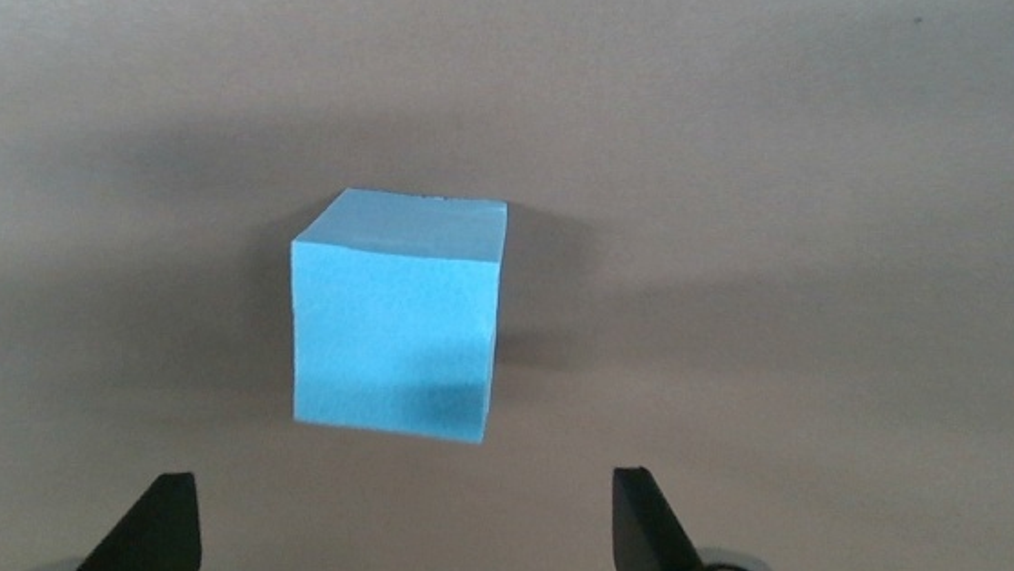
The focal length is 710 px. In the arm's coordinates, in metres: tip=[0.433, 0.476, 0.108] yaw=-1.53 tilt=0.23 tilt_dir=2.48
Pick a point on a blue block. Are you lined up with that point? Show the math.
Blue block: at (398, 317)
Where the gripper would land: (433, 400)
Offset right in the picture ≈ -0.010 m
Offset up in the picture ≈ 0.024 m
Picture right, in the arm's axes = (cos(yaw), sin(yaw)) = (cos(-1.53), sin(-1.53)) = (0.041, -0.999)
Picture up, in the arm's axes = (-sin(yaw), cos(yaw)) = (0.999, 0.041)
Move = offset right × picture right + offset up × picture up = -0.010 × (0.041, -0.999) + 0.024 × (0.999, 0.041) = (0.024, 0.011) m
Target = tip + move = (0.433, 0.476) + (0.024, 0.011) = (0.457, 0.487) m
Distance to move = √(0.024² + 0.011²) = 0.026 m
Lined up (within 0.02 m)? 0.026 ≥ 0.02, so no
